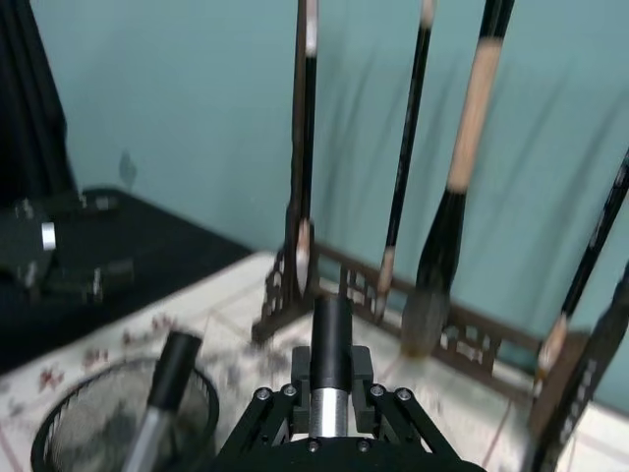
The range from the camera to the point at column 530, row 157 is 13 in.
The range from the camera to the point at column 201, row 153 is 23 in.
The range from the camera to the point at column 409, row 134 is 10 in.
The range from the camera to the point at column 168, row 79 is 23 in.
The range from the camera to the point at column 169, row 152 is 25 in.
